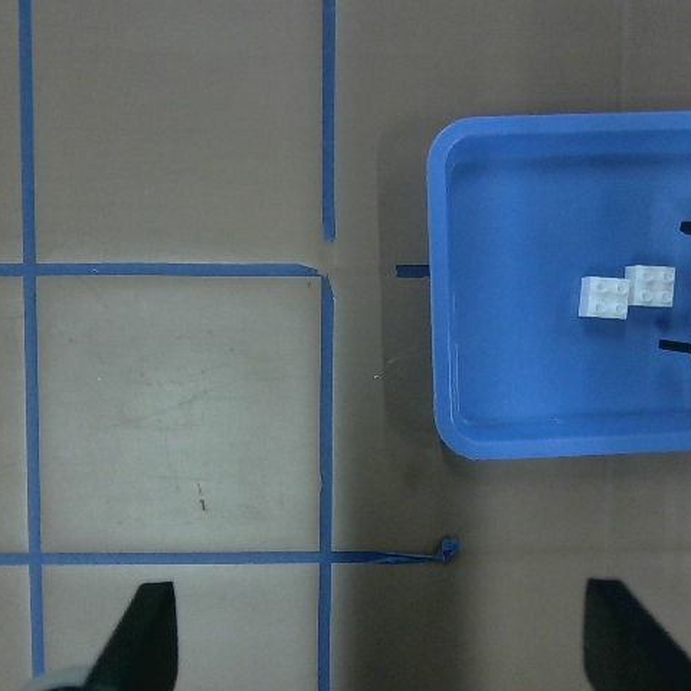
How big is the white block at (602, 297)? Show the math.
Real size ≈ 3.6 cm
Opposite edges: (581, 296), (628, 299)
Size in the image = √((628 - 581)² + (299 - 296)²) = 47 px
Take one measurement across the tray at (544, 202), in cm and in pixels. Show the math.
Real size ≈ 26.2 cm
Opposite edges: (607, 113), (616, 452)
Size in the image = √((616 - 607)² + (452 - 113)²) = 339 px
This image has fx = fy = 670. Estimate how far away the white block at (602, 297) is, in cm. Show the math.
Depth = focal length × real size / size in the image = 670 × 3.6 / 47 = 51.3 cm
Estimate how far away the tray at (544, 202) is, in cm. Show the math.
Depth = focal length × real size / size in the image = 670 × 26.2 / 339 = 51.8 cm
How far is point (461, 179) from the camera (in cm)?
53.9
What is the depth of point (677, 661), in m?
0.111
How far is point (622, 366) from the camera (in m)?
0.553
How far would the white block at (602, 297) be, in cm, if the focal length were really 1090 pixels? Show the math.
Depth = focal length × real size / size in the image = 1090 × 3.6 / 47 = 83.5 cm
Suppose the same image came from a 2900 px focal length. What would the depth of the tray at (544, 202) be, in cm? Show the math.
Depth = focal length × real size / size in the image = 2900 × 26.2 / 339 = 224.1 cm
